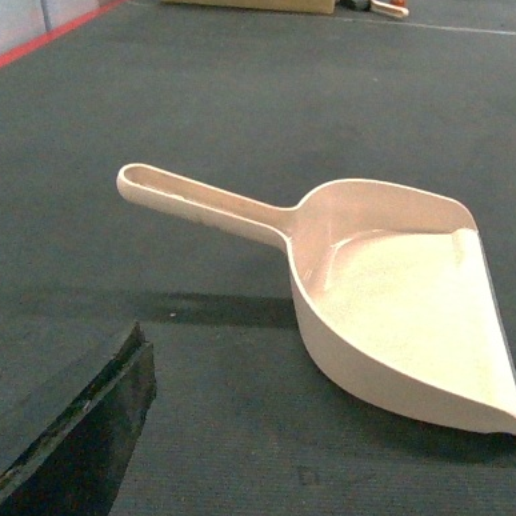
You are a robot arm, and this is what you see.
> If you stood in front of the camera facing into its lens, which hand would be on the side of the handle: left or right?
right
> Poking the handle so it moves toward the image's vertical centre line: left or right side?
left
